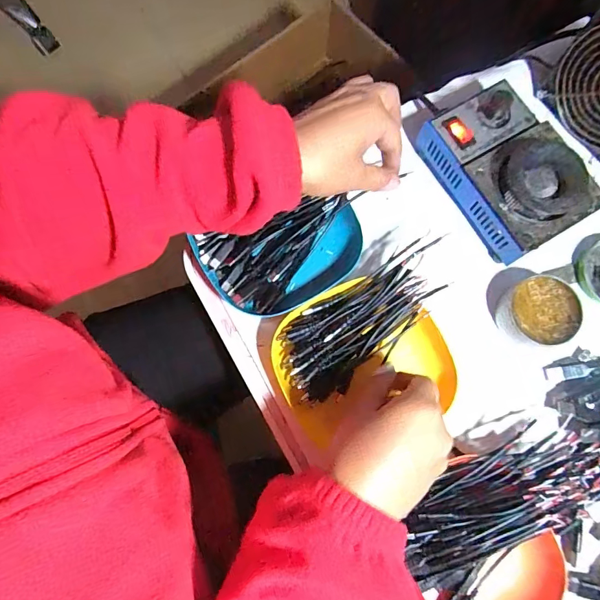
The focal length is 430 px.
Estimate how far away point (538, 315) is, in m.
0.370
